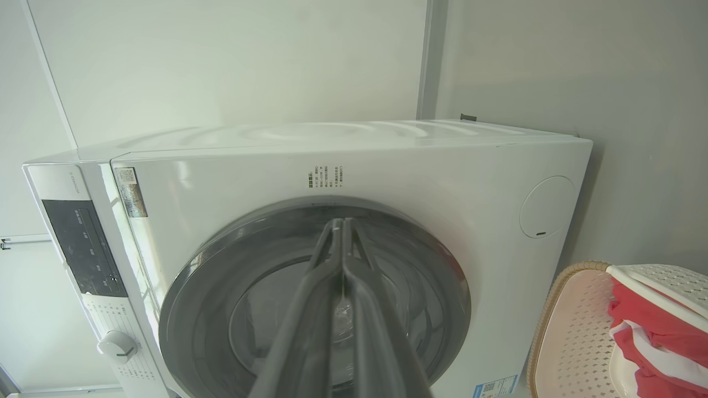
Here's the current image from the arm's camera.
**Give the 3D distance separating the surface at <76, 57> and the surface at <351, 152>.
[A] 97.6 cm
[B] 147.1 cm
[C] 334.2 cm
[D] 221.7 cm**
A

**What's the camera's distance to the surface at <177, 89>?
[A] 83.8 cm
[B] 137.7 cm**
A

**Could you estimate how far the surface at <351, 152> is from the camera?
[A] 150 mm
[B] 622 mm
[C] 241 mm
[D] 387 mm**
D

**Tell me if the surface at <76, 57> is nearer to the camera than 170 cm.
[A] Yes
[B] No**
A

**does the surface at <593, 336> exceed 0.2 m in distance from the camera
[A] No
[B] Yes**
B

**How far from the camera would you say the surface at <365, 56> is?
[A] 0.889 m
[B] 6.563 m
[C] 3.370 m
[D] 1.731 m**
A

